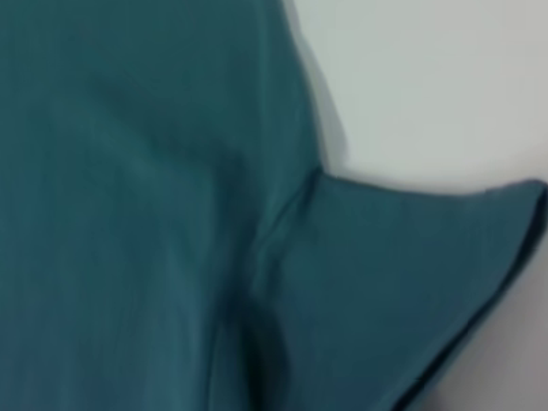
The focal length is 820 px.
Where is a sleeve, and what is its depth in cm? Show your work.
Location: (375, 281)
Endpoints: (251, 296), (493, 305)
Size in pixels = sqrt((493 - 251)^2 + (305 - 296)^2) = 242 px
Actual size ≈ 7.0 cm
Distance from the camera = focal length * actual size / size in pixels = 820 * 7.0 / 242 = 23.7 cm
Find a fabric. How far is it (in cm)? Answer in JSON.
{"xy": [31, 192], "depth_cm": 33.1}
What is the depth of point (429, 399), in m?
0.224
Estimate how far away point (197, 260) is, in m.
0.274
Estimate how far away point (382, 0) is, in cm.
29.2
